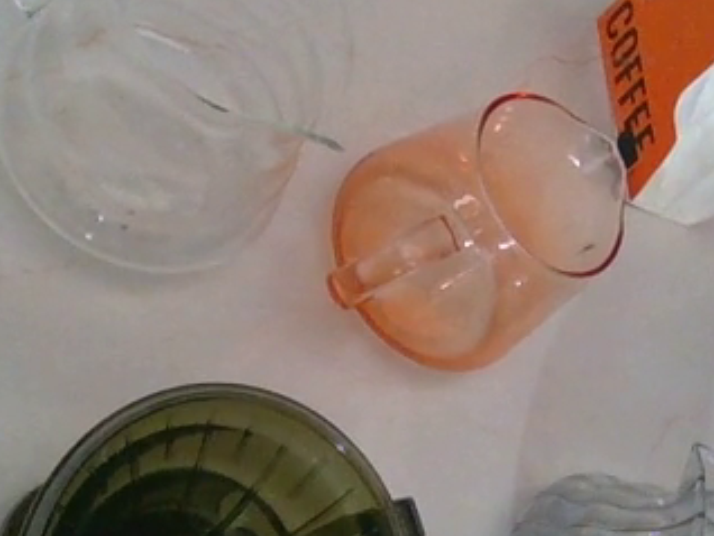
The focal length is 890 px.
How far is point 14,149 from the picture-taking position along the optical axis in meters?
0.311

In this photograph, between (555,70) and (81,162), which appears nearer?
(81,162)

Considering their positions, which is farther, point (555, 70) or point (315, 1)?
point (555, 70)

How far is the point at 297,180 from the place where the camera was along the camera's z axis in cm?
37.6

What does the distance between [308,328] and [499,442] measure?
102 mm

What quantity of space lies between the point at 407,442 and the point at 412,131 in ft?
0.499

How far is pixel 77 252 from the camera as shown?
0.311 m

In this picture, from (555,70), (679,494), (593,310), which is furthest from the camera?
(555,70)

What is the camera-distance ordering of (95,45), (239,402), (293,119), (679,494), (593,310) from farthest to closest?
(593,310) > (293,119) > (95,45) > (679,494) > (239,402)

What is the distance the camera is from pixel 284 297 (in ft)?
1.148

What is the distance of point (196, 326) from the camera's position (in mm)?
325

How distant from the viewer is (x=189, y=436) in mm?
235

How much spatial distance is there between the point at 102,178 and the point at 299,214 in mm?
83

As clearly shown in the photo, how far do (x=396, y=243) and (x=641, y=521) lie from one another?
138 mm

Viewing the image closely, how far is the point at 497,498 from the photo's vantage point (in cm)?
36.9

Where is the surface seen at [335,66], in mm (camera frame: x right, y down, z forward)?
(-10, -91, 411)

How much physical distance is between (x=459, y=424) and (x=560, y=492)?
52mm

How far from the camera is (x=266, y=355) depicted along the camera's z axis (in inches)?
13.23

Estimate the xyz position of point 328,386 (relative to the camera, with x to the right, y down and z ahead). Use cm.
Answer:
(-1.1, 4.7, 34.5)

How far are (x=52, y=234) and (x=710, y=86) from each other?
32.4 centimetres

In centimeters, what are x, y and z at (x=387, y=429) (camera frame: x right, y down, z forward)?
(1.2, 6.5, 35.2)

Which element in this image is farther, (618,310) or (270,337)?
(618,310)

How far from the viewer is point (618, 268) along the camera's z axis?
1.540 ft
